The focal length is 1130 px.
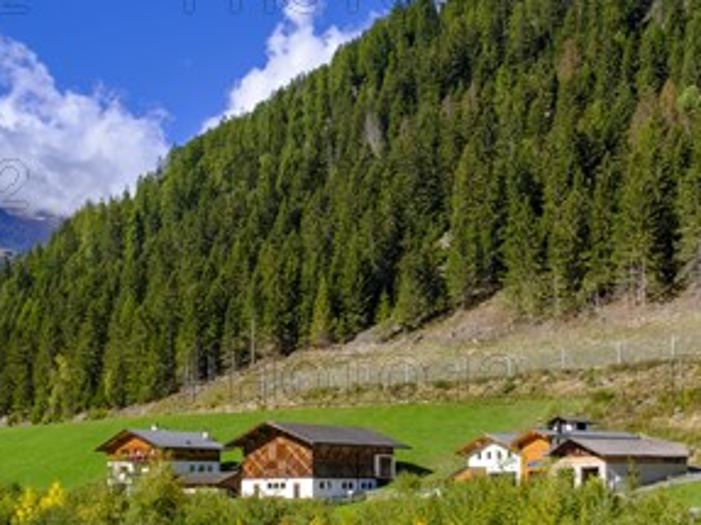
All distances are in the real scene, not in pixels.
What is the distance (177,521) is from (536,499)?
24824mm

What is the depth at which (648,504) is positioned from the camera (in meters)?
40.5

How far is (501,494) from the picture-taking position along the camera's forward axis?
45633mm

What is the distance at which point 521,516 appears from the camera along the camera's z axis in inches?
1671

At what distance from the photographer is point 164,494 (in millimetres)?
62309

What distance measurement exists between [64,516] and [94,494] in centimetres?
250

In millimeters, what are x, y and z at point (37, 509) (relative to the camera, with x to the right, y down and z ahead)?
(-19818, 15712, 73272)

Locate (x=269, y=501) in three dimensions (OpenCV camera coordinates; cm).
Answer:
(-407, 1223, 5800)

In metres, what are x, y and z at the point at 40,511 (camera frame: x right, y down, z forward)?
(-19.44, 15.69, 72.43)

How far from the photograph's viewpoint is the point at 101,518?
2609 inches

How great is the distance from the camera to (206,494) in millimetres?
62543

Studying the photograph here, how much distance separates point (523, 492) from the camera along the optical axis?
44.2 metres

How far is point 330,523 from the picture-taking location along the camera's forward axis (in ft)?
176

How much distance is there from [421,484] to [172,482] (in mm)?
21152

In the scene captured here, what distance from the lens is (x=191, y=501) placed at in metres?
61.2
